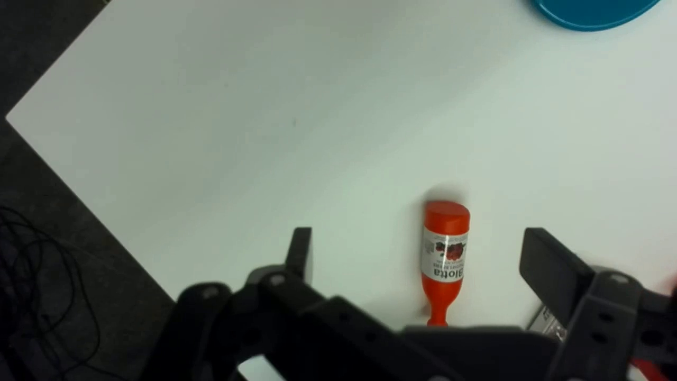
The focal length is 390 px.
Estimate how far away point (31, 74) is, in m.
1.156
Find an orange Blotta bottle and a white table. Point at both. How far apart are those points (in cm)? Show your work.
Orange Blotta bottle: at (446, 256), depth ≈ 30.2 cm
White table: at (295, 154), depth ≈ 31.3 cm
Offset across the image ≈ 14.3 cm
Depth offset = 31.3 − 30.2 = 1.1 cm
Straight-line distance = √(offset across the image² + depth offset²) = √(14.3² + 1.1²) = 14.3 cm
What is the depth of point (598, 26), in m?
0.249
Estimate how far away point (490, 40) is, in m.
0.269
